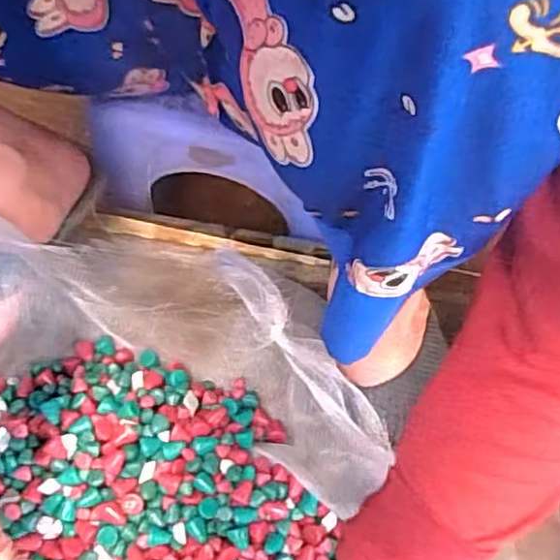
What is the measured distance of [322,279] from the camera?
0.55 meters

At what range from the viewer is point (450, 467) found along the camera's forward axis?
29.0 centimetres

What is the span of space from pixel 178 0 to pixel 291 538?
0.34 metres

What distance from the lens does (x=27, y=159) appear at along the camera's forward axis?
479mm

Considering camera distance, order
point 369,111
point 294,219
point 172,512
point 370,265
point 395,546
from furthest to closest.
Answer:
point 294,219 > point 172,512 > point 395,546 > point 370,265 > point 369,111

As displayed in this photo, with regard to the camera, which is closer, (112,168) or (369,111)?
(369,111)

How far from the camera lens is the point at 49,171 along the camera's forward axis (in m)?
0.50

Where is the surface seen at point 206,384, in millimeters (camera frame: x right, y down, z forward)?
(-58, 83, 498)

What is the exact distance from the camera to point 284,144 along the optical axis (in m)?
0.21

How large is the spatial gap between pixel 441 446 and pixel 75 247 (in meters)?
0.26

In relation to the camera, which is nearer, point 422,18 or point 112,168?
point 422,18

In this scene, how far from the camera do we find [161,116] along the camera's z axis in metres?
0.54

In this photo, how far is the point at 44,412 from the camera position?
45.1 centimetres

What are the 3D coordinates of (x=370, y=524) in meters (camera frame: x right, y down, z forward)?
(0.045, 0.121, 0.304)

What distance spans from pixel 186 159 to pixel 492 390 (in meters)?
0.36

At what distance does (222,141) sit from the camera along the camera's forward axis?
0.54 m

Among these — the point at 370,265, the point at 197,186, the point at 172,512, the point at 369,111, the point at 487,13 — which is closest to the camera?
the point at 487,13

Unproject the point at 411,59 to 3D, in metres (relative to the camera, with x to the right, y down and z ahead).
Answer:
(0.028, -0.047, 0.149)

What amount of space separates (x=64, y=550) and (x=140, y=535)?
52mm

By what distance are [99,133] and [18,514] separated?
308 mm

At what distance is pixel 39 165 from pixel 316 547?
1.122 ft

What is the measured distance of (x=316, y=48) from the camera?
15.8 centimetres

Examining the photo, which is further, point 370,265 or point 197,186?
point 197,186
